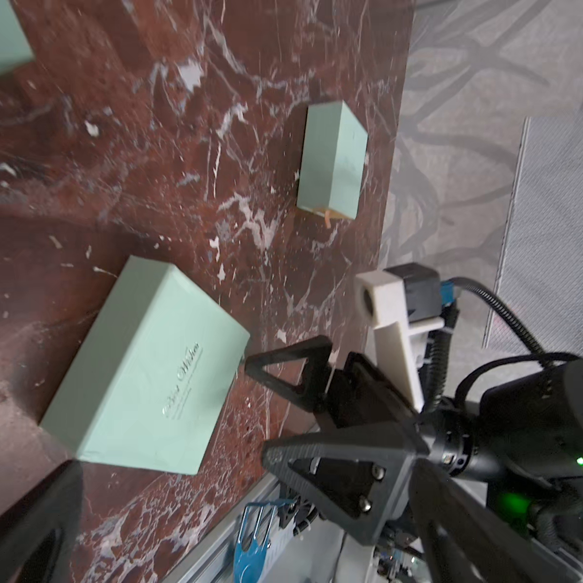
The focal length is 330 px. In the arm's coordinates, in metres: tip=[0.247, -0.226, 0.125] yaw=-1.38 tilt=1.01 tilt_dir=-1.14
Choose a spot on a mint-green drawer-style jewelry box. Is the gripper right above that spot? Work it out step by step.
Mint-green drawer-style jewelry box: at (138, 402)
Spot straight below the gripper: (45, 370)
Gap right in the picture ≈ 0.022 m
Gap up in the picture ≈ -0.016 m
Picture right, in the arm's axes = (cos(yaw), sin(yaw)) = (cos(-1.38), sin(-1.38)) = (0.190, -0.982)
Picture up, in the arm's axes = (-sin(yaw), cos(yaw)) = (0.982, 0.190)
Move = gap right · picture right + gap up · picture up = 0.022 · (0.190, -0.982) + (-0.016) · (0.982, 0.190) = (-0.012, -0.025) m
New position = tip + move = (0.247, -0.226) + (-0.012, -0.025) = (0.235, -0.251) m
Distance to move = √((-0.012)² + (-0.025)²) = 0.028 m
Lined up (within 0.02 m)? 0.028 ≥ 0.02, so no
